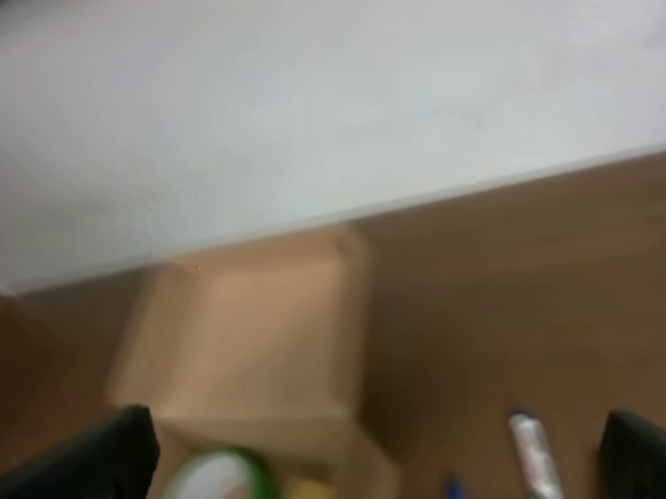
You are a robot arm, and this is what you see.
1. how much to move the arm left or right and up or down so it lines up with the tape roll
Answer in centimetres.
The move is 14 cm left and 29 cm down.
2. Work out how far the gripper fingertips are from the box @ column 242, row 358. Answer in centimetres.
roughly 32 cm
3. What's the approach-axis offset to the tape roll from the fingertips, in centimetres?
22 cm more.
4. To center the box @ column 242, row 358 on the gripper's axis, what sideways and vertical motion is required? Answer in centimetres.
The in-plane displacement from the gripper axis to the box @ column 242, row 358 amounts to 12 cm left and 17 cm down.
